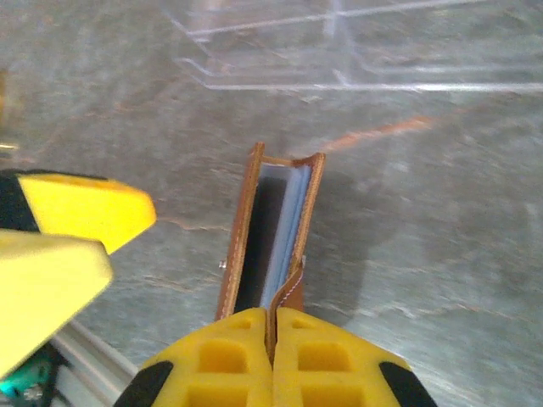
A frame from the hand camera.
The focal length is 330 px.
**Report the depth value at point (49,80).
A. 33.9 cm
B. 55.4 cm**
A

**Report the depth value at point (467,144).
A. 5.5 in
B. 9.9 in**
A

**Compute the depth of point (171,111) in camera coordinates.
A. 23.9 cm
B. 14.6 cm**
A

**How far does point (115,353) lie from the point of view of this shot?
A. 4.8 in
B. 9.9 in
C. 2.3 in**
B

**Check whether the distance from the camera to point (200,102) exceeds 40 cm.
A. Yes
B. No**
B

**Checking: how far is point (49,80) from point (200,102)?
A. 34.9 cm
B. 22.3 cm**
B

